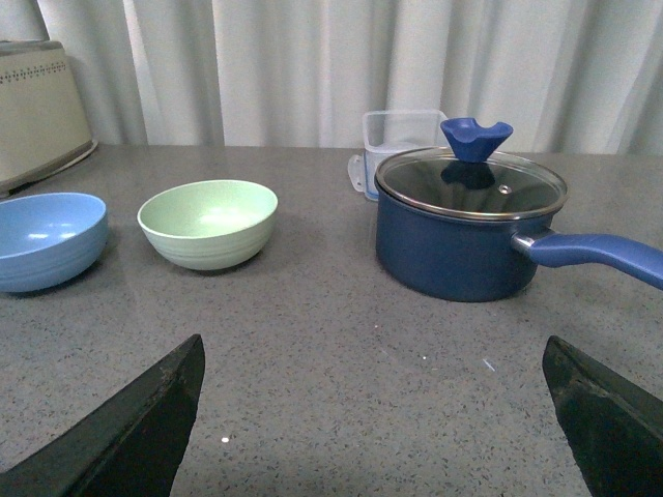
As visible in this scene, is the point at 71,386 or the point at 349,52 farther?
the point at 349,52

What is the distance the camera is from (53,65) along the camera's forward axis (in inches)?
25.38

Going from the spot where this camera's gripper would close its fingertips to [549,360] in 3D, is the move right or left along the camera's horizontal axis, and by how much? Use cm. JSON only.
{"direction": "right", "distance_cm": 4.4}

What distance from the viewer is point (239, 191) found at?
47.1cm

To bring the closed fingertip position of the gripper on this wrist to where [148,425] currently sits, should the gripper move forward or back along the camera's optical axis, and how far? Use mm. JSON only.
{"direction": "back", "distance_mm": 26}

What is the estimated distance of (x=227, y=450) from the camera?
0.796 ft

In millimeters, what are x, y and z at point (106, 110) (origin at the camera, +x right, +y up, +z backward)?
(-417, 265, -755)

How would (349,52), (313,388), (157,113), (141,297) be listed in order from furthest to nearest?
(157,113) > (349,52) > (141,297) > (313,388)

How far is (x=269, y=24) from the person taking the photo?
2.238ft

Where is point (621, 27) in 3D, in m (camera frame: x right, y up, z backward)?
(0.467, 0.366, -0.662)

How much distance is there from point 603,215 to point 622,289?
0.181m

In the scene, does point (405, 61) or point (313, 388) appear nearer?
point (313, 388)

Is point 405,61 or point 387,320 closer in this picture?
point 387,320

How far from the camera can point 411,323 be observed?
1.118 ft

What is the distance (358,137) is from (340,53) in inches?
5.74

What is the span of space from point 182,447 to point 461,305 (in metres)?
0.307

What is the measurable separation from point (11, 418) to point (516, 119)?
785mm

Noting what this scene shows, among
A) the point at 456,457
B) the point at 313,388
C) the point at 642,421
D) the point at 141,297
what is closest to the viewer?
the point at 642,421

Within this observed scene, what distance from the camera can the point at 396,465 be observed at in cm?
23.4

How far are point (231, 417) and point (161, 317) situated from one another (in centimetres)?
12.9

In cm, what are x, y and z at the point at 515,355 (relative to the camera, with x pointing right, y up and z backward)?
(13.8, -7.7, -30.8)

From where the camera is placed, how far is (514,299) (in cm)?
36.9

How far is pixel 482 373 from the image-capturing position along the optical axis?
0.294m

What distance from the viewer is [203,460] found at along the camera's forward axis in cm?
23.8

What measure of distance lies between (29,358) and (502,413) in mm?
341

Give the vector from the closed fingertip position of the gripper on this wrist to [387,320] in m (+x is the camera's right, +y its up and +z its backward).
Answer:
(0.039, -0.033, -0.243)

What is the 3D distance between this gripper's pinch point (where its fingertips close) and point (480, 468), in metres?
0.182
